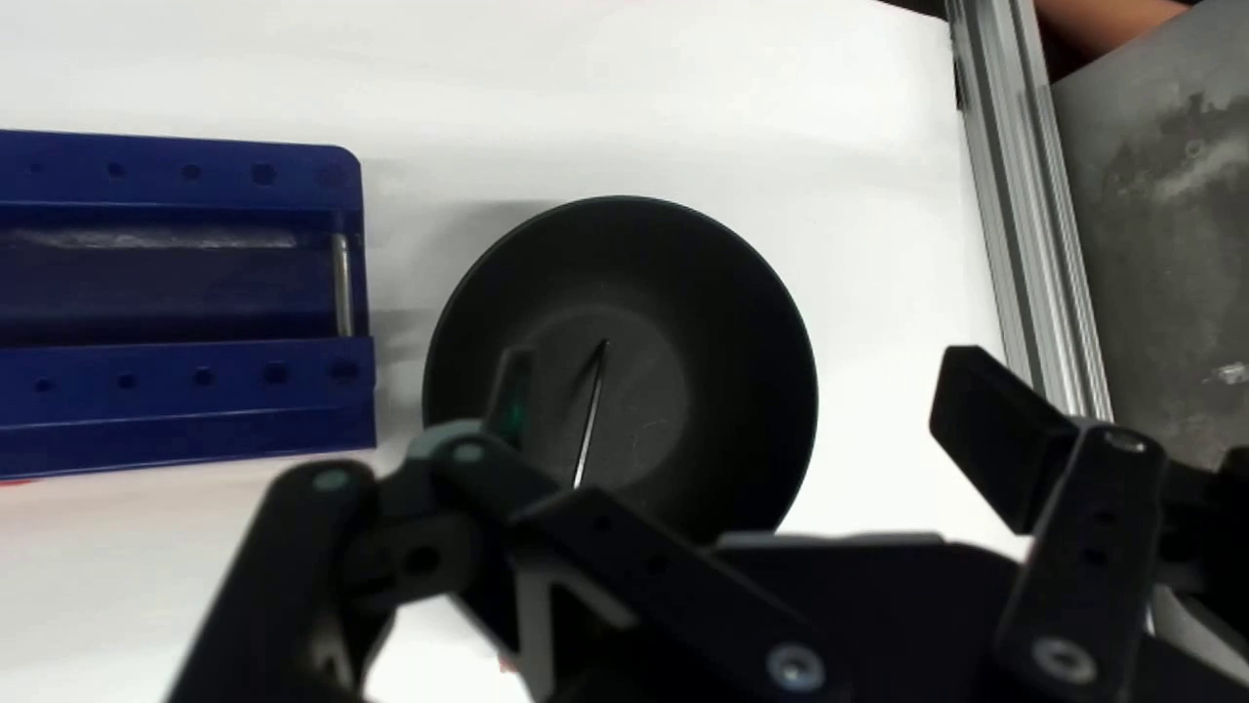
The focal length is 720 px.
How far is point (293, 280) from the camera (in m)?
0.314
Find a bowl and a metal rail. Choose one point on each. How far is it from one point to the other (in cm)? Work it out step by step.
Bowl: pixel (746, 322), depth: about 35.2 cm
Metal rail: pixel (1025, 215), depth: about 44.1 cm
Offset in the image plane: about 19.8 cm
Depth offset = 44.1 - 35.2 = 8.9 cm
Straight-line distance = sqrt(offset in the image plane^2 + depth offset^2) = sqrt(19.8^2 + 8.9^2) = 21.7 cm
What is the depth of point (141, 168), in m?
0.252
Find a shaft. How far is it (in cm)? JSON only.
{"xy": [587, 431], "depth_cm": 34.4}
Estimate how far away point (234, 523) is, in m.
0.299
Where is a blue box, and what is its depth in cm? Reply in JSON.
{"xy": [177, 391], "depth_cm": 25.3}
